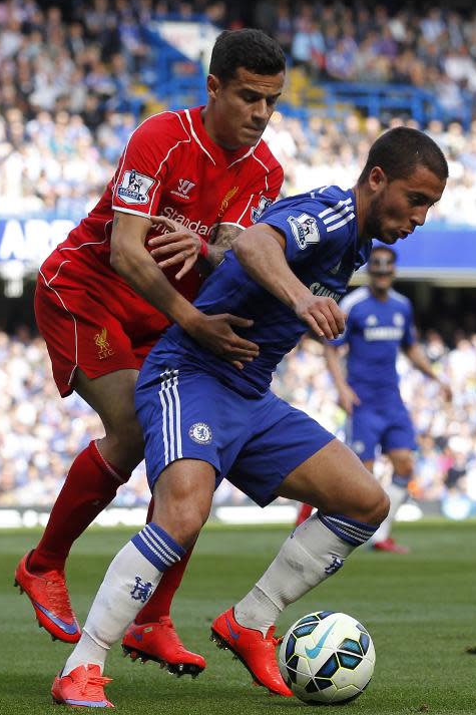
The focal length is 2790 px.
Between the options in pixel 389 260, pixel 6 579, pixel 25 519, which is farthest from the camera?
pixel 25 519

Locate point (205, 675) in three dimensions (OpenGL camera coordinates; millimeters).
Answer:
(-134, -1330, -11669)

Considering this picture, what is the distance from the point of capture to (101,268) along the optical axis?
38.7 ft

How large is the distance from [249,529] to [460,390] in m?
11.0

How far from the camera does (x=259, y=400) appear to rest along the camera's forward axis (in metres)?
10.4

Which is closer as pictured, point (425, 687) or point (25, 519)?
point (425, 687)

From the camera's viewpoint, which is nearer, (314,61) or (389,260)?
(389,260)

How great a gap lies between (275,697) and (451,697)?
0.73 m

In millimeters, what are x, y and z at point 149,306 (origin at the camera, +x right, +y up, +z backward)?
(-373, 216, -11773)

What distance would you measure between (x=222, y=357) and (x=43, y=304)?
206cm

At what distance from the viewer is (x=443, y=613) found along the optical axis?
1664 centimetres

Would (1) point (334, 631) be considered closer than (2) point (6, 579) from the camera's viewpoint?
Yes

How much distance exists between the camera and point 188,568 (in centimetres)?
2365

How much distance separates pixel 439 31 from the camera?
54.2m

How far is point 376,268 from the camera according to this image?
2622cm

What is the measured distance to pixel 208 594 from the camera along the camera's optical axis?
18919mm

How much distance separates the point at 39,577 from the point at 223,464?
1.97 meters

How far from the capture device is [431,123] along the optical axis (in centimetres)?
4817

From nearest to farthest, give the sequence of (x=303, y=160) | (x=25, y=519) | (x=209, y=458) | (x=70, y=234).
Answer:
(x=209, y=458) < (x=70, y=234) < (x=25, y=519) < (x=303, y=160)

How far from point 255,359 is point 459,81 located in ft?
138

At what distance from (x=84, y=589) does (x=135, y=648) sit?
26.3 ft

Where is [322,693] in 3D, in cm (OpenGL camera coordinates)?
(30, -119, -985)

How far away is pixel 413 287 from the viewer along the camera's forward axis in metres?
52.3
